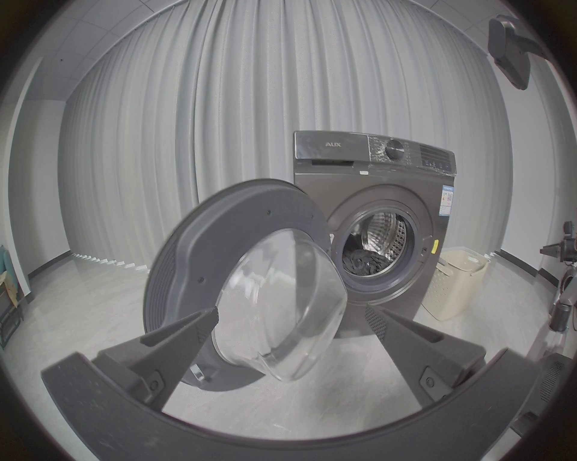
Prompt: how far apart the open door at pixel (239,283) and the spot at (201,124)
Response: 1.080 meters

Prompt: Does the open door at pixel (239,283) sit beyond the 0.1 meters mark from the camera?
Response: yes

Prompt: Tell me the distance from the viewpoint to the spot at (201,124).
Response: 0.801 meters

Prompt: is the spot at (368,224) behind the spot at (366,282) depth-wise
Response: yes

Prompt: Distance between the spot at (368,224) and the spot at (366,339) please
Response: 0.568 meters

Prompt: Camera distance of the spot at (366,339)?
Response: 0.598 meters

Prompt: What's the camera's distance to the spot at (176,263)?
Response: 0.153 meters

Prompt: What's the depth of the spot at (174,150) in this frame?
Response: 0.836 meters

